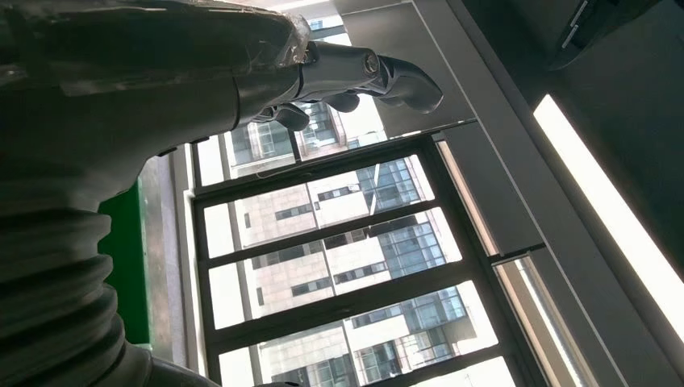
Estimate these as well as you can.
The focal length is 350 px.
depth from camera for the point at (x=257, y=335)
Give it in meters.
2.396
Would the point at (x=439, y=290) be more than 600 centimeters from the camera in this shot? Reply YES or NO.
NO
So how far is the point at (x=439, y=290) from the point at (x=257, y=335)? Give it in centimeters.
130.9
